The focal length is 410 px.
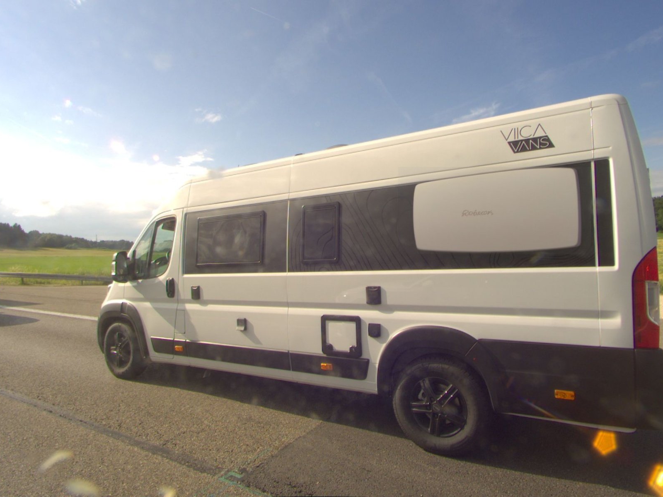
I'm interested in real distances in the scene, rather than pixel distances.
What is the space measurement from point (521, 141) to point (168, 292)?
12.5ft

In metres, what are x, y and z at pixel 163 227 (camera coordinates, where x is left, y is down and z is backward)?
(2.16, -0.25, -5.12)

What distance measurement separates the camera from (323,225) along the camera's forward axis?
420 cm

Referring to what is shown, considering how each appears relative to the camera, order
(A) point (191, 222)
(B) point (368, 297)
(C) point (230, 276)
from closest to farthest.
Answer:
(B) point (368, 297)
(C) point (230, 276)
(A) point (191, 222)

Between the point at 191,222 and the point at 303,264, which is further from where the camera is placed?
the point at 191,222

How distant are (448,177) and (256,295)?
2.06 metres

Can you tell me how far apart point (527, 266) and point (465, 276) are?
0.41 metres

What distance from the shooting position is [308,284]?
12.0ft

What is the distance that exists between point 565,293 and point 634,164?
2.84ft

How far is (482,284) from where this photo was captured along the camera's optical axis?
296 cm

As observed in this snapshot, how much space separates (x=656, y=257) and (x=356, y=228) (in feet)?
6.54

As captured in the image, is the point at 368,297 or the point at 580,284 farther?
the point at 368,297

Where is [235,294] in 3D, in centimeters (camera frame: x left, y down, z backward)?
(98, 44, -407)

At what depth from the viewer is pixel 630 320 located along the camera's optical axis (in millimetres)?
2556

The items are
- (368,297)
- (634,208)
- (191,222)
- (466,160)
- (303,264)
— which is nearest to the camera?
(634,208)

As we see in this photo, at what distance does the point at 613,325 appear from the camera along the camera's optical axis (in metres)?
2.59

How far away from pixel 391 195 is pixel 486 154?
753 mm

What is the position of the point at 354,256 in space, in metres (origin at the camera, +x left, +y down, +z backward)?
(-0.19, 0.07, -3.49)

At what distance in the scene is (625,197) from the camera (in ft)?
8.58

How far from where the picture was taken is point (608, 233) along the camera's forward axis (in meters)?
2.63

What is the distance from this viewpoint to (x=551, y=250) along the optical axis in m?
2.74

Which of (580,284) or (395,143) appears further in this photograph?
(395,143)

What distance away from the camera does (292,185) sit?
389 centimetres
